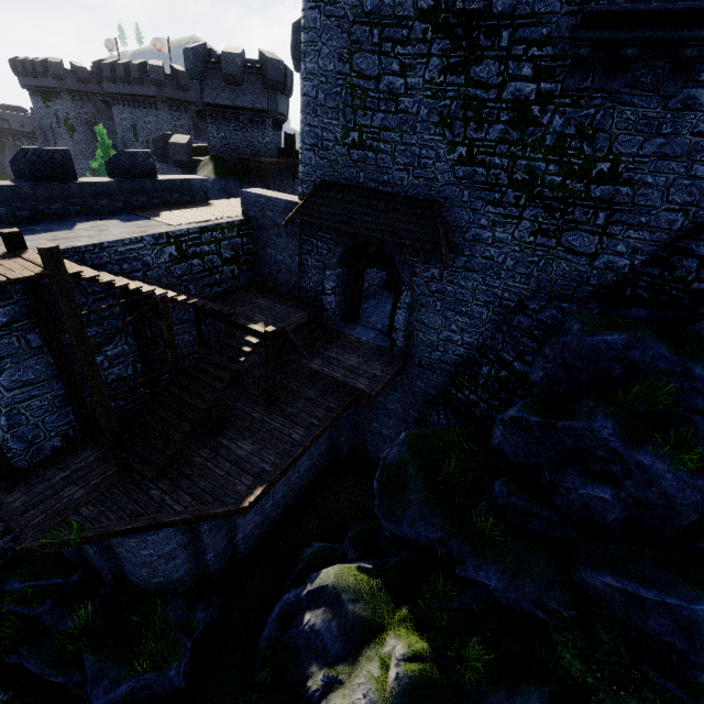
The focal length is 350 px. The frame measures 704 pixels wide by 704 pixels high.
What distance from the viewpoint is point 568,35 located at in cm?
796

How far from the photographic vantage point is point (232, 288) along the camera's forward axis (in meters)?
15.1

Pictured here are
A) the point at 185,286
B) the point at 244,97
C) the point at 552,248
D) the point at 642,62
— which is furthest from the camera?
the point at 244,97

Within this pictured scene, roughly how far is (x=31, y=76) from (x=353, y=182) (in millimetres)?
64100

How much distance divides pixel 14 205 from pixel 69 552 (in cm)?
1054

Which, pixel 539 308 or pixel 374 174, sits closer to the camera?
pixel 539 308

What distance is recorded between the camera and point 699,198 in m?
7.97

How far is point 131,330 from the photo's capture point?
38.7 feet

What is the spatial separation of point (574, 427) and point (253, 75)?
3060 centimetres

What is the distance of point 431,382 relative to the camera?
13469mm

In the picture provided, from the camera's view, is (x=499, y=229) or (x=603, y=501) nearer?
(x=603, y=501)

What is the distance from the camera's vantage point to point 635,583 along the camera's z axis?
7.21 m

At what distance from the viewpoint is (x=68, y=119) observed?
159 ft

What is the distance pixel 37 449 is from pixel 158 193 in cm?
1036

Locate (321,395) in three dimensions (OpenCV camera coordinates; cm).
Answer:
(-126, 181, 1466)

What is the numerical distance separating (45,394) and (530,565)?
543 inches

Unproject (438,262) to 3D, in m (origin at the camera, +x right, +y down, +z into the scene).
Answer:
(2.84, -2.94, 11.56)

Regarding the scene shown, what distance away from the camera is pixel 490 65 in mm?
8859

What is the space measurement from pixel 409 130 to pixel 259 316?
7.93 meters

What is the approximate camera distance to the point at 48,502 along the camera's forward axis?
9.60m

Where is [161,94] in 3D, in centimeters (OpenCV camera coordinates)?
(-2069, -2796, 3816)

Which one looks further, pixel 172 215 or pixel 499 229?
pixel 172 215

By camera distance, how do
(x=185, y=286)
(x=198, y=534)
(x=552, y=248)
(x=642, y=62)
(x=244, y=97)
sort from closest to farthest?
(x=642, y=62), (x=552, y=248), (x=198, y=534), (x=185, y=286), (x=244, y=97)
